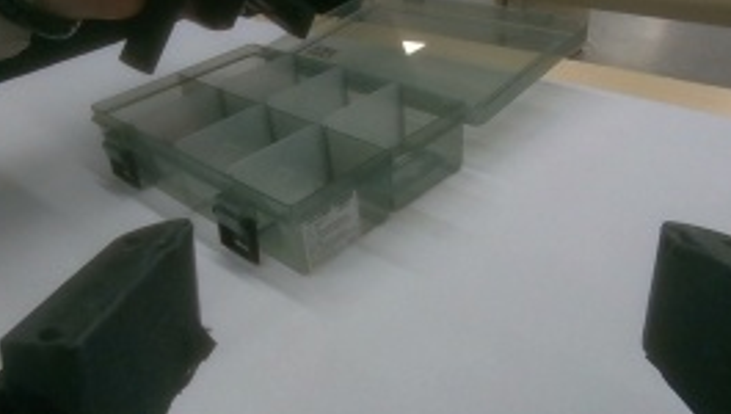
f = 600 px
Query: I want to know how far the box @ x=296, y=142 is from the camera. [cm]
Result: Roughly 30.7 centimetres.
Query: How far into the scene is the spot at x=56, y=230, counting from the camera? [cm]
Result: It's 33.1 centimetres away.
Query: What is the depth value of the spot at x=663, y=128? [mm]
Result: The depth is 372 millimetres.
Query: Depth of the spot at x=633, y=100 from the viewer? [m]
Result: That's 0.406 metres.
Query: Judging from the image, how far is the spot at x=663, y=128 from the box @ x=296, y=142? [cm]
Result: 23.1 centimetres
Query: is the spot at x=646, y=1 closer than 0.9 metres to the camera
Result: no
